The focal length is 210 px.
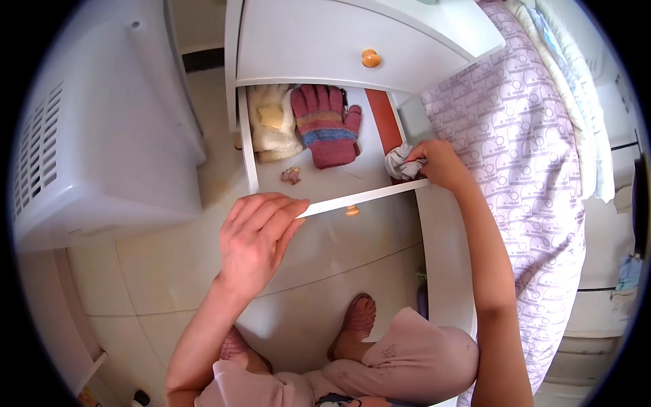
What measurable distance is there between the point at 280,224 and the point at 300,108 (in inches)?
8.84

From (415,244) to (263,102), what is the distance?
0.588 meters

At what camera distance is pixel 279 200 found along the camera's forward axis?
21.3 centimetres

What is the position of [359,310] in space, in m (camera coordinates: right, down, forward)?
(0.076, 0.278, 0.502)

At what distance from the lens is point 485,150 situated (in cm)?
24.3

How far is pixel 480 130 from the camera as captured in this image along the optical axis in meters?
0.241

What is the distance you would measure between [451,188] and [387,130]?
0.197 m

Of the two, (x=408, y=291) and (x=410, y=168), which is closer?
(x=410, y=168)

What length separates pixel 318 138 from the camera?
337mm

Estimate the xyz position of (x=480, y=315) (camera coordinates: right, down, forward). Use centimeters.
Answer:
(23.1, 17.0, 22.8)

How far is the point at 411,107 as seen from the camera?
1.335 feet

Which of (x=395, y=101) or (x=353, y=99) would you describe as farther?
(x=353, y=99)

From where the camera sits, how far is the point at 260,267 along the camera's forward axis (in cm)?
18.5

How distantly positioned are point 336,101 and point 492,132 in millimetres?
282

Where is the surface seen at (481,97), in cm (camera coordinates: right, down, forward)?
(23.5, -16.9, 22.8)

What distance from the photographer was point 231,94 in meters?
0.215

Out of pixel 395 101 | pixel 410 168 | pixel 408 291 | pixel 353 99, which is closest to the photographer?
pixel 410 168

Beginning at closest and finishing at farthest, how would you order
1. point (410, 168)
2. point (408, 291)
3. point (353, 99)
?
1. point (410, 168)
2. point (353, 99)
3. point (408, 291)

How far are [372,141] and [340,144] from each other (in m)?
0.105

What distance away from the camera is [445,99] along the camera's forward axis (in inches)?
11.79

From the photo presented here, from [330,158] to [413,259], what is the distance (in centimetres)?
46.6

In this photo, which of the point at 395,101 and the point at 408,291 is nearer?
the point at 395,101

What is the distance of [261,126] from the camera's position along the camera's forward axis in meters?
0.293
